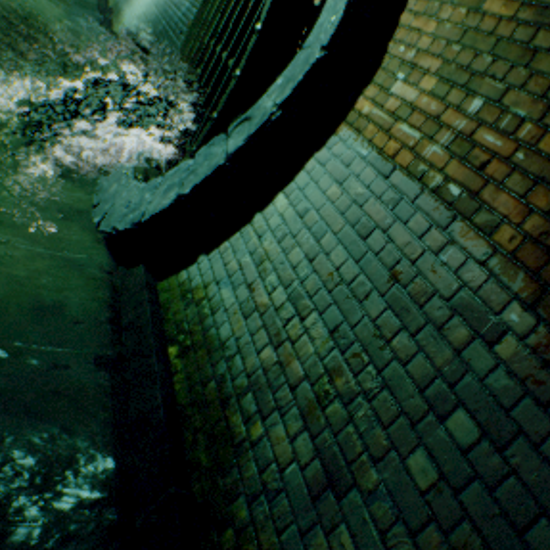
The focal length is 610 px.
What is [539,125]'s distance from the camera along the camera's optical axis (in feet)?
7.44

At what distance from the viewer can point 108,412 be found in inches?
129

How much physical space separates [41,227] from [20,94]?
3475 millimetres

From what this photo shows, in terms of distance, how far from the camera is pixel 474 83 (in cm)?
276

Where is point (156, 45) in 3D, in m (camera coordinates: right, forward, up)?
(-1.70, 9.93, 3.44)

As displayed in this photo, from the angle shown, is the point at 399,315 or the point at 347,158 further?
the point at 347,158

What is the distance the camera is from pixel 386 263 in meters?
2.59

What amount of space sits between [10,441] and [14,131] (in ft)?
14.7

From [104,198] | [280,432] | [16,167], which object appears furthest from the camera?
[16,167]

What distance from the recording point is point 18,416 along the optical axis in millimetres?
3131

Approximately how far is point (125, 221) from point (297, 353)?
7.82 ft

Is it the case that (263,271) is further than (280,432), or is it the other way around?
(263,271)

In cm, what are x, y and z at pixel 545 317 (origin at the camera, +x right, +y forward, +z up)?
(85, 181, -13)

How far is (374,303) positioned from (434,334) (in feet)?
1.33

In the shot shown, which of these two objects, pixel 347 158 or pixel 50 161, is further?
pixel 50 161

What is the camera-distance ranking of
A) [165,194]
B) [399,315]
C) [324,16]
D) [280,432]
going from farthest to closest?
[165,194] → [324,16] → [280,432] → [399,315]

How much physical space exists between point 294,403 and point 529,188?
1.27 m

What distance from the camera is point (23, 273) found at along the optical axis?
435cm

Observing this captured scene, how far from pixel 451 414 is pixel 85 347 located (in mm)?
2480

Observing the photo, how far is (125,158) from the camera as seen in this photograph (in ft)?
19.1

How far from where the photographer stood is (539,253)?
6.41 ft

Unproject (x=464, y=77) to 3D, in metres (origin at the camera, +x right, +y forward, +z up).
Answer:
(0.91, 2.85, 0.94)

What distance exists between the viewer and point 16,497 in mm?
2703
